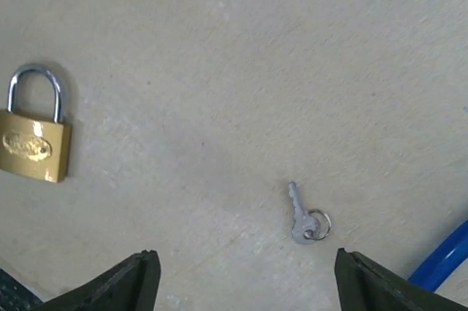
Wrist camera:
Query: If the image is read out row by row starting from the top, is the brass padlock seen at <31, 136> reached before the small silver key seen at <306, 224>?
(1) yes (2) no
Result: (1)
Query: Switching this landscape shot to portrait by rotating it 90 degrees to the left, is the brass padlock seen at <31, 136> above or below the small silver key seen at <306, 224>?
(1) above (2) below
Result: (2)
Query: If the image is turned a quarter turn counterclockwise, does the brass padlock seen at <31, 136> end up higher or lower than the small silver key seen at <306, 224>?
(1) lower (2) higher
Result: (1)
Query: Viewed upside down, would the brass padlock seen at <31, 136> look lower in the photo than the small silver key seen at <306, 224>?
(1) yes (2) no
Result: (1)
